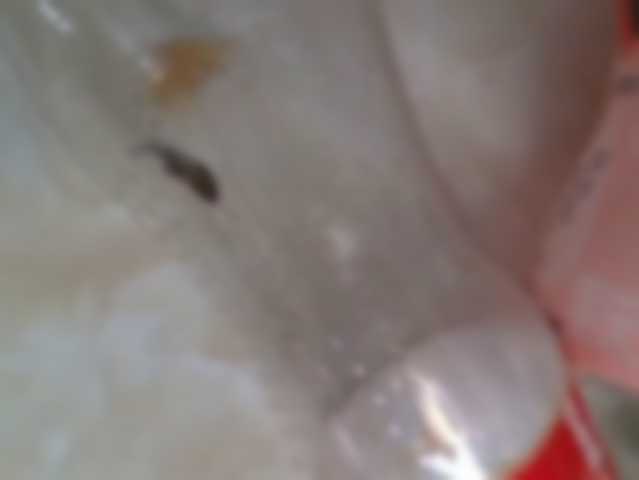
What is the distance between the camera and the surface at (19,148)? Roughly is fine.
around 6 inches
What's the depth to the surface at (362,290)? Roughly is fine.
around 5 inches
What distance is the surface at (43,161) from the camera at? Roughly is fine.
around 6 inches
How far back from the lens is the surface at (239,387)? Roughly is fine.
around 7 inches
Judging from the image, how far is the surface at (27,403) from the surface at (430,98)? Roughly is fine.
around 5 inches
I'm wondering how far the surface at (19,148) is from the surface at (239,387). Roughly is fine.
around 3 inches
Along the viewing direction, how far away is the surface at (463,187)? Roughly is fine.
around 7 inches
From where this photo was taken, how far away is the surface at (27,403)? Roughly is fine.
around 6 inches
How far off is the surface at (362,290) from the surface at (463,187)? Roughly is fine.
around 3 inches
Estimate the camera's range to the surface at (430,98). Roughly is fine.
around 7 inches
